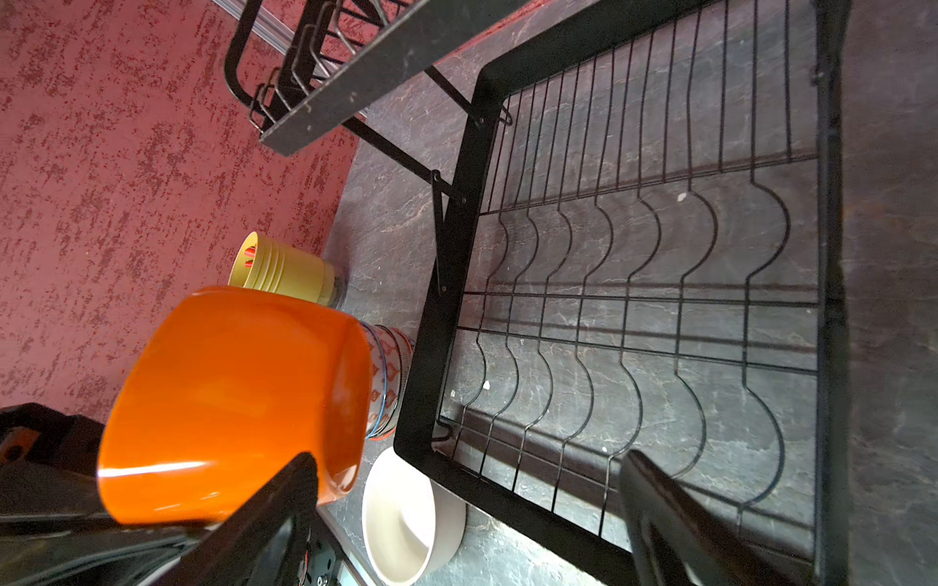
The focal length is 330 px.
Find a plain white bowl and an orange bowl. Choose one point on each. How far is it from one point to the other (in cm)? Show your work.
Plain white bowl: at (406, 518), depth ≈ 36.5 cm
Orange bowl: at (228, 401), depth ≈ 13.6 cm
Gap across the image ≈ 20.0 cm
Depth gap = 36.5 - 13.6 = 22.9 cm
Distance = √(gap across the image² + depth gap²) = √(20.0² + 22.9²) = 30.4 cm
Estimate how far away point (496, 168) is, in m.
0.41
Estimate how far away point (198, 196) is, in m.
0.61
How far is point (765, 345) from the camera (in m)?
0.20
